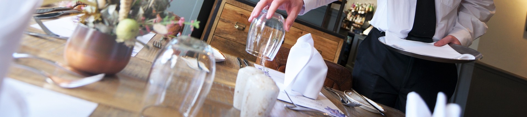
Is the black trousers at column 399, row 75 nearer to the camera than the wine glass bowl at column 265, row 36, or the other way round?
The wine glass bowl sits closer.

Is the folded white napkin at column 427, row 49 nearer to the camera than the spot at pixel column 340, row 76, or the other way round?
The folded white napkin at column 427, row 49 sits closer.

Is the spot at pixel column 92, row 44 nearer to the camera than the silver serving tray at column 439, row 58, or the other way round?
The spot at pixel column 92, row 44 sits closer.

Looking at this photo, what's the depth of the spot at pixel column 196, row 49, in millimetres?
523 mm, roughly.

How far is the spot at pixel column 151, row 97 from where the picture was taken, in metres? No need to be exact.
Estimated at 0.55 m.

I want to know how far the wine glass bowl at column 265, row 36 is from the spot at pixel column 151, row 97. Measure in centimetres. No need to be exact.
It's about 35 cm.

